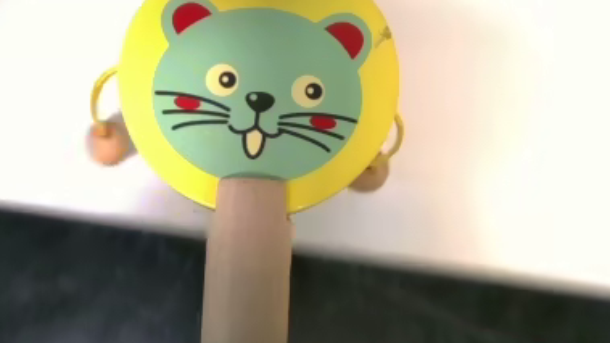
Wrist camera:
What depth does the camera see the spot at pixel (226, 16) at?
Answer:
94 millimetres
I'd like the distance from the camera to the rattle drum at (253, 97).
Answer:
91 millimetres
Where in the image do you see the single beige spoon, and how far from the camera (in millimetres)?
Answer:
I don't see a single beige spoon.
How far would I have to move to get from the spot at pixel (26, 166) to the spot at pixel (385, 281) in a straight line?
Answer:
115 millimetres
